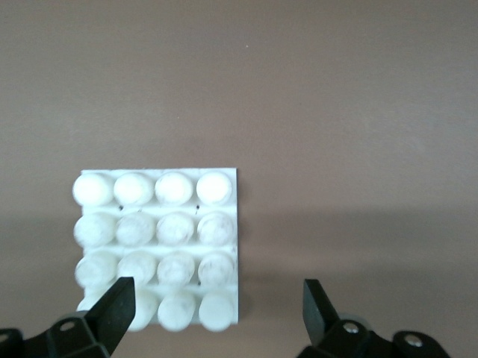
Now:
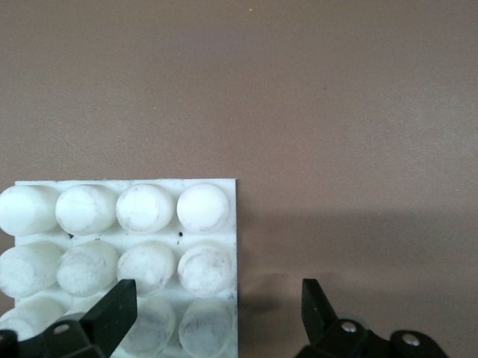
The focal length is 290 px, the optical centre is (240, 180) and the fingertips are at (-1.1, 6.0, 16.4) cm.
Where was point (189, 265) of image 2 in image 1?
[205, 226]
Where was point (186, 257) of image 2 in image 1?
[203, 221]
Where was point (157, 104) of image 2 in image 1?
[180, 114]
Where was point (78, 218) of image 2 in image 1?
[130, 195]
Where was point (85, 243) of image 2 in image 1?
[132, 212]
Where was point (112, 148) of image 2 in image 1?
[148, 146]
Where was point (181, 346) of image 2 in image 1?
[199, 283]
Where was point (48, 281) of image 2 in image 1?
[110, 237]
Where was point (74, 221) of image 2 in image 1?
[127, 197]
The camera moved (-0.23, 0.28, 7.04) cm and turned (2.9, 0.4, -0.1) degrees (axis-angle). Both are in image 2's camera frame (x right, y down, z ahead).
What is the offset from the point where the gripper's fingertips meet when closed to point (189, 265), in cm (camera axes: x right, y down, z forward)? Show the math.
In image 1: (205, 226)
Lens distortion: small
Without the rotation = (205, 226) rotated by (-2.9, -0.4, 0.1) degrees = (203, 241)
Shift in y = 241 - 265 = -24 px
Pixels from centre = 241 - 180 = 61 px
Depth = (focal length * move down - pixels from centre * move ahead) / shift = (290 * 0.28 - 61 * 7.04) / (-24) = (81.2 - 429.44) / (-24) = -348.24 / (-24) = 14.5 cm
Right of the camera = (x - centre x) * depth / focal length = (189 - 240) * 14.5 / 290 = -2.5 cm
Down from the camera = (y - centre y) * depth / focal length = (265 - 180) * 14.5 / 290 = 4.2 cm
From the fingertips = (right, down, depth) - fingertips = (-2.5, 4.2, 14.5) - (-1.1, 6.0, 16.4) = (-1.4, -1.8, -1.9) cm
Between the fingers? no
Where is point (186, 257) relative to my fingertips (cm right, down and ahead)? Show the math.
In image 1: (203, 221)
Lens distortion: small
Without the rotation = (203, 221) rotated by (-2.9, -0.4, 0.1) degrees = (201, 236)
Shift in y = 236 - 257 = -21 px
Pixels from centre = 236 - 180 = 56 px
Depth = (focal length * move down - pixels from centre * move ahead) / shift = (290 * 0.28 - 56 * 7.04) / (-21) = (81.2 - 394.24) / (-21) = -313.04 / (-21) = 14.9 cm
Right of the camera = (x - centre x) * depth / focal length = (186 - 240) * 14.9 / 290 = -2.8 cm
Down from the camera = (y - centre y) * depth / focal length = (257 - 180) * 14.9 / 290 = 4.0 cm
From the fingertips = (right, down, depth) - fingertips = (-2.8, 4.0, 14.9) - (-1.1, 6.0, 16.4) = (-1.7, -2.0, -1.5) cm
Between the fingers? no
